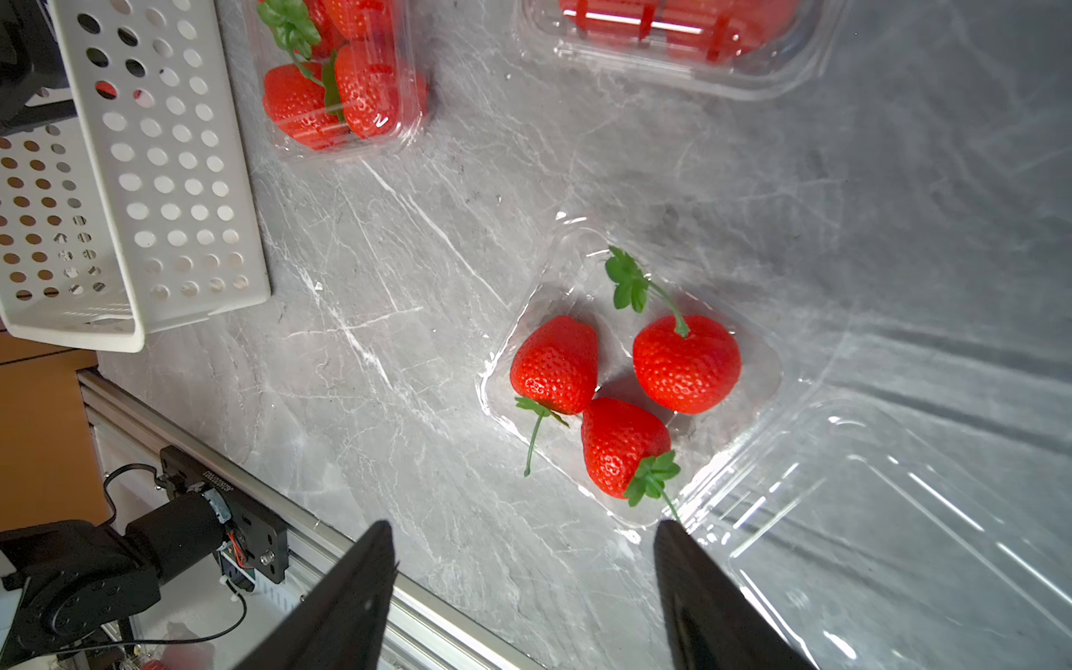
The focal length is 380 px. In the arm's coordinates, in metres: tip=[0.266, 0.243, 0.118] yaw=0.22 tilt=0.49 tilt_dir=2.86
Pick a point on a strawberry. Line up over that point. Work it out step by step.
Strawberry: pixel (556, 361)
Spot straight below the gripper: (607, 406)
Gap right in the picture: about -0.022 m
Gap up in the picture: about 0.019 m
Picture right, in the arm's axes = (cos(yaw), sin(yaw)) = (cos(0.22), sin(0.22)) = (0.976, 0.218)
Picture up, in the arm's axes = (-sin(yaw), cos(yaw)) = (-0.218, 0.976)
Move = gap right * picture right + gap up * picture up = -0.022 * (0.976, 0.218) + 0.019 * (-0.218, 0.976) = (-0.026, 0.014) m
New position = tip + move = (0.266, 0.243) + (-0.026, 0.014) = (0.240, 0.257) m
Length of the move = sqrt((-0.026)^2 + 0.014^2) = 0.030 m
Lined up to begin with (within 0.02 m)? 0.030 >= 0.02, so no
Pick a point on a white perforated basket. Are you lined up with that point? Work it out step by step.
White perforated basket: pixel (132, 252)
Spot straight below the gripper: (607, 406)
Gap right in the picture: about -0.258 m
Gap up in the picture: about 0.059 m
Picture right, in the arm's axes = (cos(yaw), sin(yaw)) = (cos(0.22), sin(0.22)) = (0.976, 0.218)
Picture up, in the arm's axes = (-sin(yaw), cos(yaw)) = (-0.218, 0.976)
Move = gap right * picture right + gap up * picture up = -0.258 * (0.976, 0.218) + 0.059 * (-0.218, 0.976) = (-0.265, 0.001) m
New position = tip + move = (0.266, 0.243) + (-0.265, 0.001) = (0.001, 0.244) m
Length of the move = sqrt((-0.265)^2 + 0.001^2) = 0.265 m
Lined up (within 0.02 m)? 0.265 >= 0.02, so no
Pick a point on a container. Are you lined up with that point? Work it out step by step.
Container: pixel (742, 49)
Spot straight below the gripper: (607, 406)
Gap right in the picture: about 0.038 m
Gap up in the picture: about 0.123 m
Picture right, in the arm's axes = (cos(yaw), sin(yaw)) = (cos(0.22), sin(0.22)) = (0.976, 0.218)
Picture up, in the arm's axes = (-sin(yaw), cos(yaw)) = (-0.218, 0.976)
Move = gap right * picture right + gap up * picture up = 0.038 * (0.976, 0.218) + 0.123 * (-0.218, 0.976) = (0.010, 0.128) m
New position = tip + move = (0.266, 0.243) + (0.010, 0.128) = (0.276, 0.371) m
Length of the move = sqrt(0.010^2 + 0.128^2) = 0.128 m
Lined up (within 0.02 m)? 0.128 >= 0.02, so no
